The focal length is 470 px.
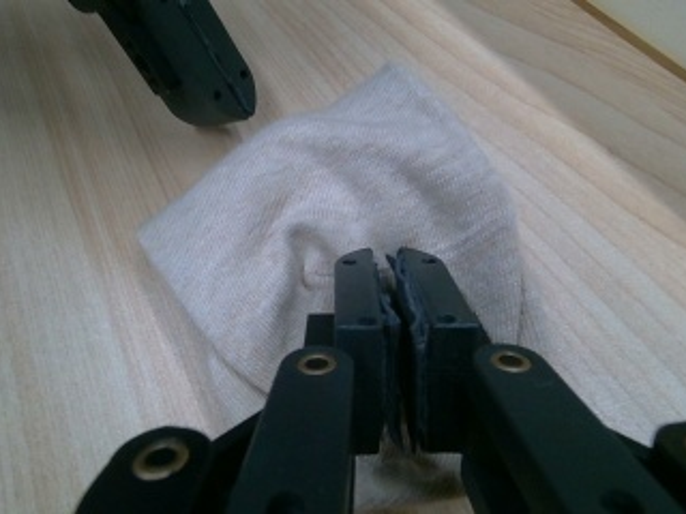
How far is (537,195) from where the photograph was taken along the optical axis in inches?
5.29

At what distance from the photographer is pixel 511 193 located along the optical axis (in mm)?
135

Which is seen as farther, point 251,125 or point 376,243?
point 251,125

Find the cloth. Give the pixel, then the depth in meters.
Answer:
(247, 247), 0.100 meters

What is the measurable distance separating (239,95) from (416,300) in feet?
0.307

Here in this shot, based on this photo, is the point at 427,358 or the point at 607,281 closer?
the point at 427,358

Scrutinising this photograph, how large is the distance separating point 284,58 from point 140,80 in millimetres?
54

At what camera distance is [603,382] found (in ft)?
0.355

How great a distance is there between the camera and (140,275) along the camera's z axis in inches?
5.23

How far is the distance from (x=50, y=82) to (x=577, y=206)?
0.191 m

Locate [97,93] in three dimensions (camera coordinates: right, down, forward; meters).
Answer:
(-0.090, -0.061, 0.172)

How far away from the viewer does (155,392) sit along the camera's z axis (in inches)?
4.57

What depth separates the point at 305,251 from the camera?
102 millimetres

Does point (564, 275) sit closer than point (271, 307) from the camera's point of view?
No

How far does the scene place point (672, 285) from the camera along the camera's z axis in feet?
0.387

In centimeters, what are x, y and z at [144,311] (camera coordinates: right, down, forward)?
(-5.4, 1.5, 12.7)

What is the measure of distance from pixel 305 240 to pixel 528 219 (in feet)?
0.221

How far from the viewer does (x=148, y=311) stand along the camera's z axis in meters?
0.127
